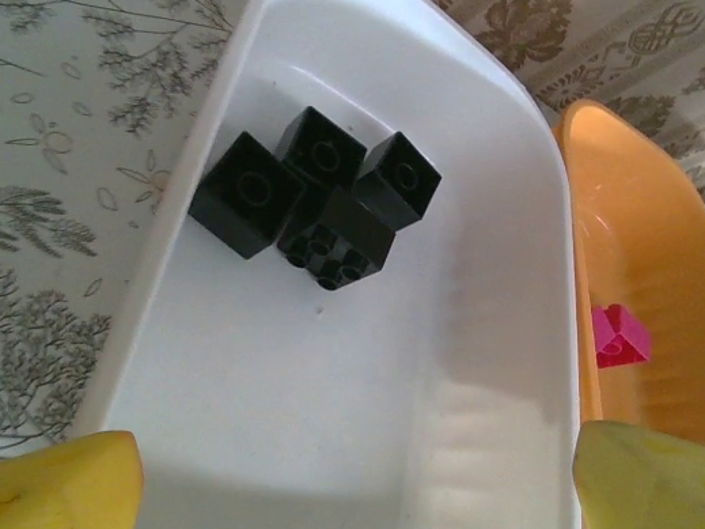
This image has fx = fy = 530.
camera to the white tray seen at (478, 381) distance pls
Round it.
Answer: 23 centimetres
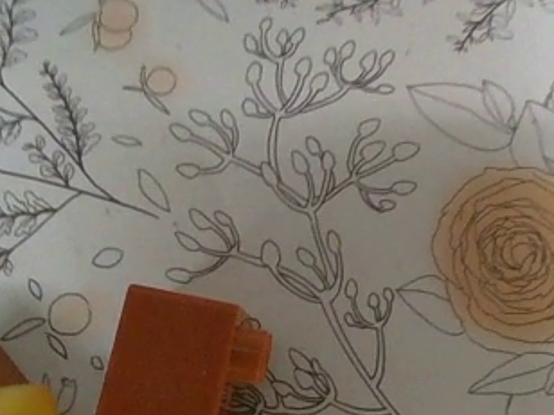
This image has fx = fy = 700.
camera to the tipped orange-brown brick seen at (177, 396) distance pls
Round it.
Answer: 12 centimetres
